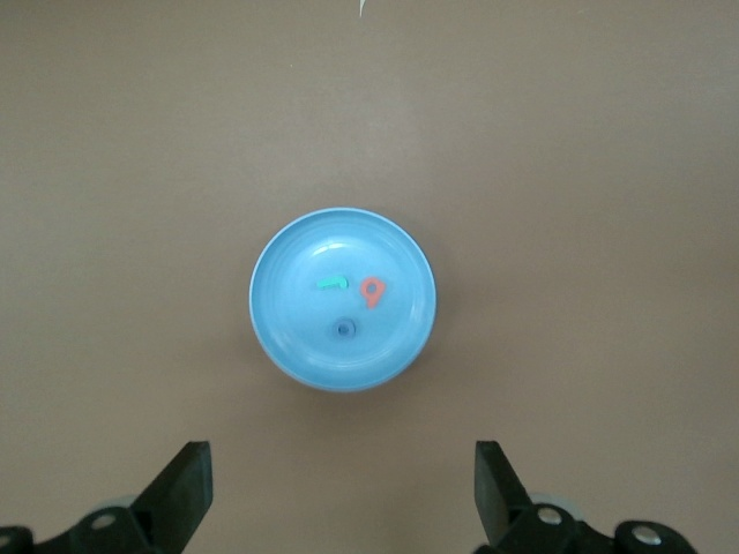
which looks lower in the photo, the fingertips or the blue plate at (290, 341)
the fingertips
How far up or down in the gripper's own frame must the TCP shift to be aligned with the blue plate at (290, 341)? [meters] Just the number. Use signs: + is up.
-0.031
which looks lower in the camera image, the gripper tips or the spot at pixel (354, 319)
the gripper tips
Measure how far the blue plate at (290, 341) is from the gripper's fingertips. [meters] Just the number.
0.335
